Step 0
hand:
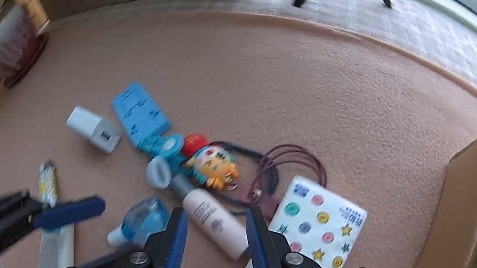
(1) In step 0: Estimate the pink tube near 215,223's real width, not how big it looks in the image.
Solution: 21 millimeters
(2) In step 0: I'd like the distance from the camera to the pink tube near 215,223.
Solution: 144 millimeters
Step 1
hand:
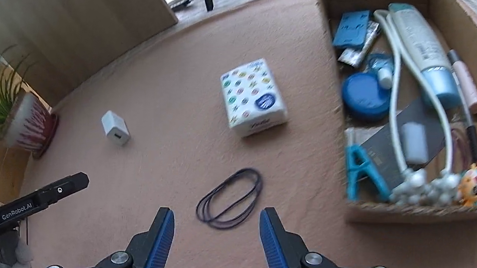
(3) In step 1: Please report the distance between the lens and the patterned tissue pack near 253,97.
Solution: 211 millimeters
